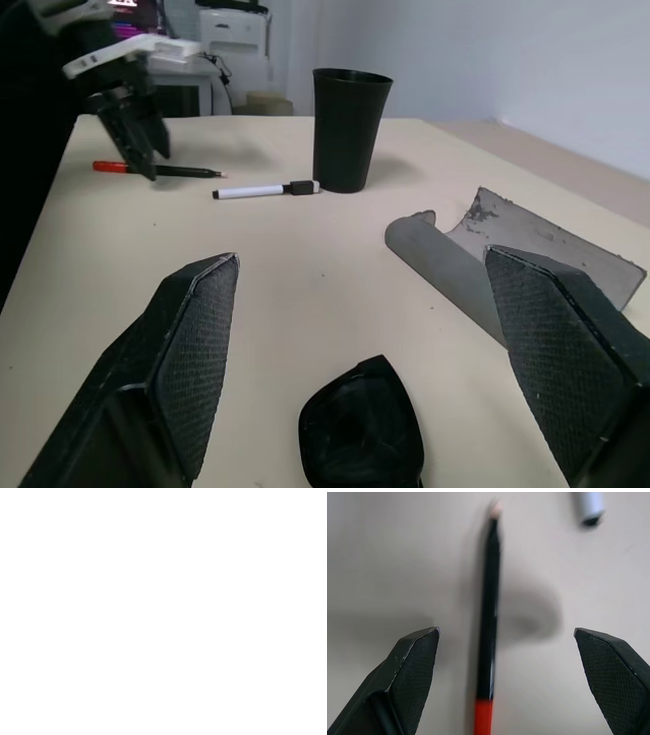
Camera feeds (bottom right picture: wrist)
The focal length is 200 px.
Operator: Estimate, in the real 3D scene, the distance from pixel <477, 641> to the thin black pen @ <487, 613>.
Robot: 0.017 meters
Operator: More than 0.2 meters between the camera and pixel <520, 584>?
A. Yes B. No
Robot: B. No
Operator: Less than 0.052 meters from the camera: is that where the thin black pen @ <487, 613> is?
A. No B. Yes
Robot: A. No
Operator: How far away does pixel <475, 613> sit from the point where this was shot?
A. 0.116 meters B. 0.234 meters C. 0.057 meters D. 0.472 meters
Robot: A. 0.116 meters
